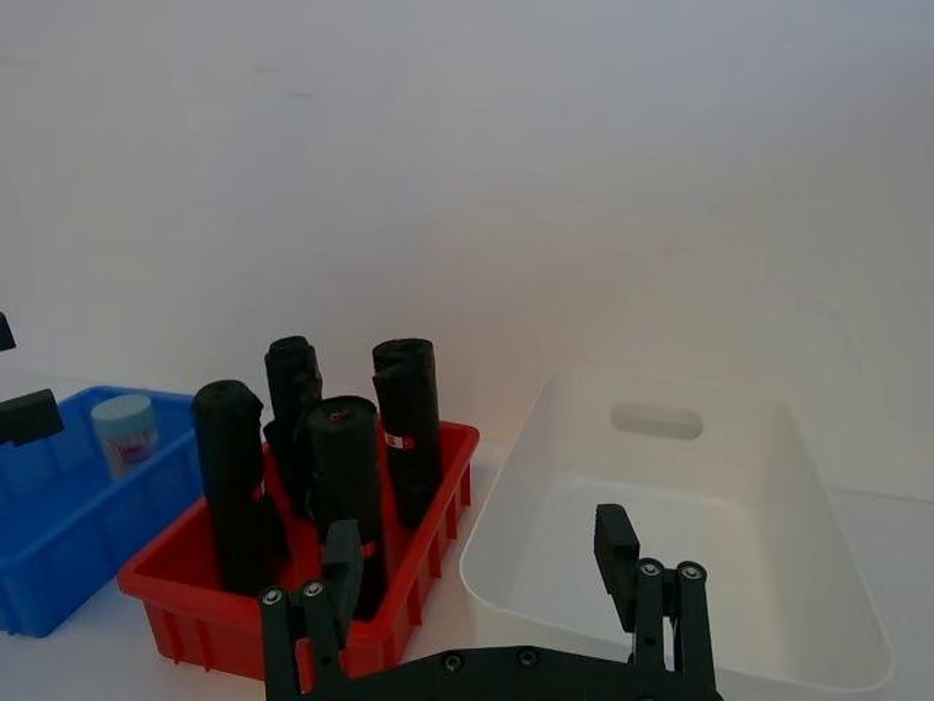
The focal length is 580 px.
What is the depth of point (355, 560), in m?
0.15
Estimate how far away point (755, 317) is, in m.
0.50
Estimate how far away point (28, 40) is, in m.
0.60
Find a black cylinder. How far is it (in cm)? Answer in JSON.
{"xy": [342, 422], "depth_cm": 33.5}
